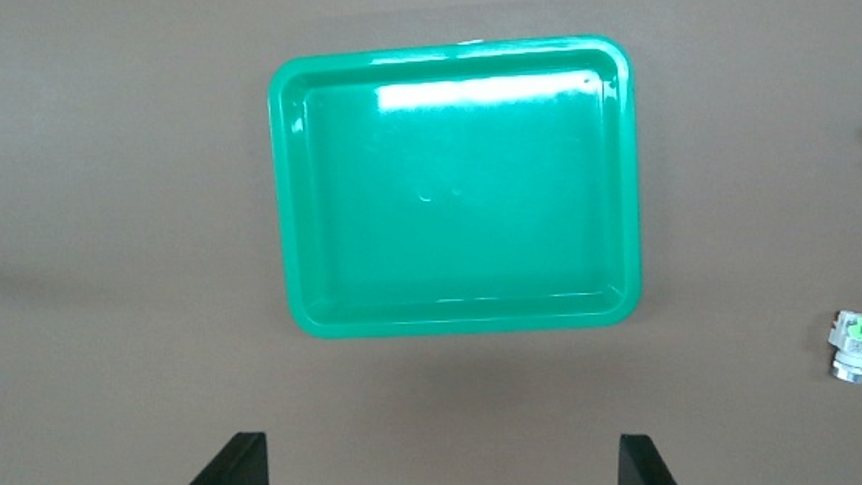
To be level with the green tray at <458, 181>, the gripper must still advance 416 millimetres.
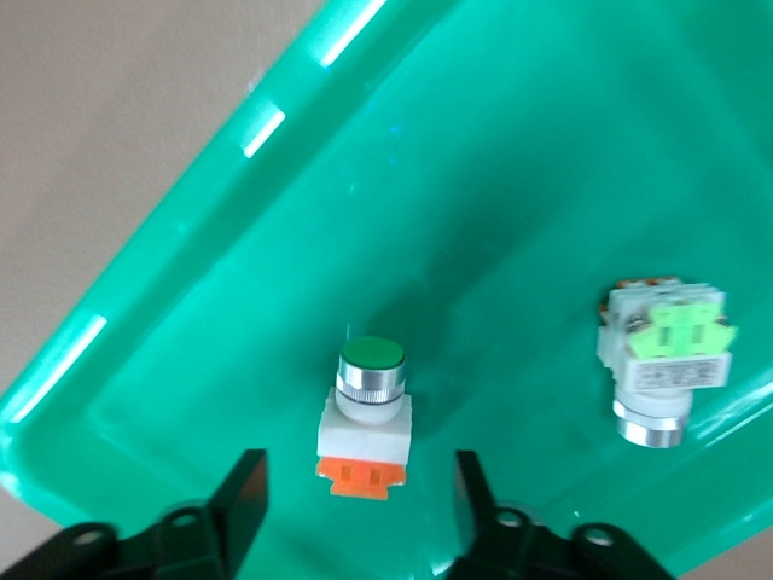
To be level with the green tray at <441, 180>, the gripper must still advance 22 millimetres.
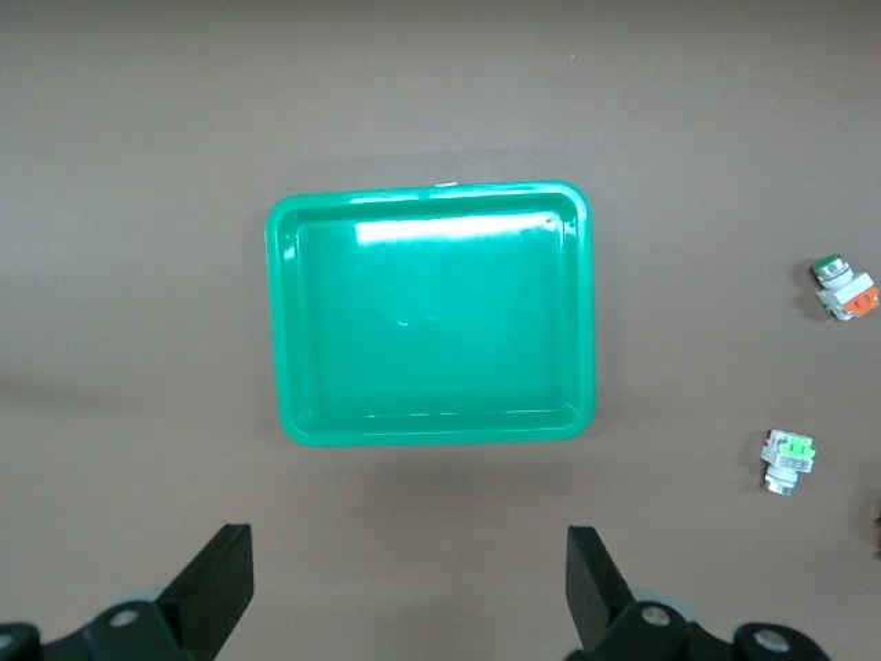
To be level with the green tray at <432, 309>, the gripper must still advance 418 millimetres.
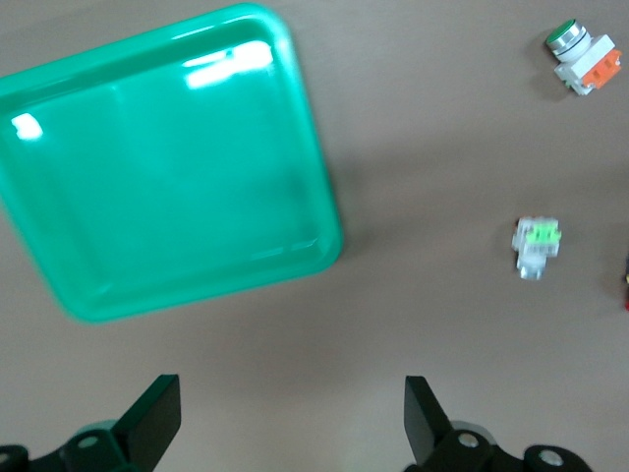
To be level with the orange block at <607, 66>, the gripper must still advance 200 millimetres.
